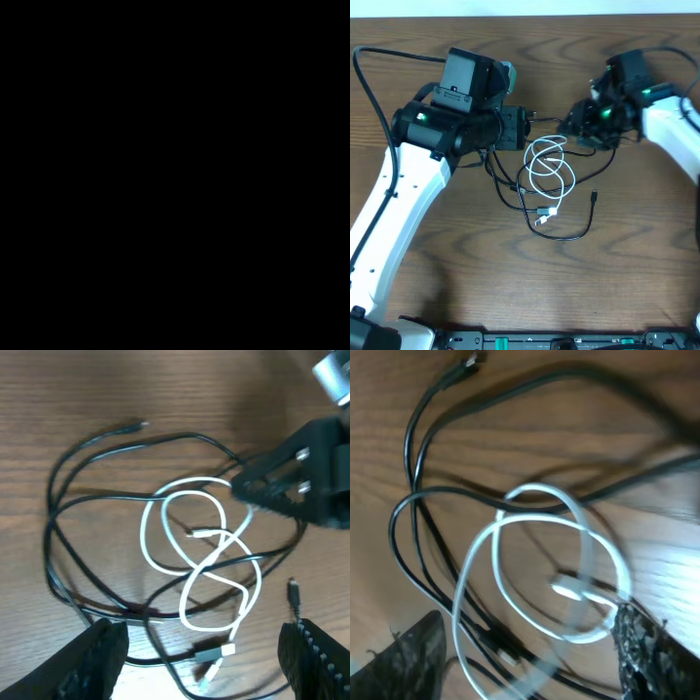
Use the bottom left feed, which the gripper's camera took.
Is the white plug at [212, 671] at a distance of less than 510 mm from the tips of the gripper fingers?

yes

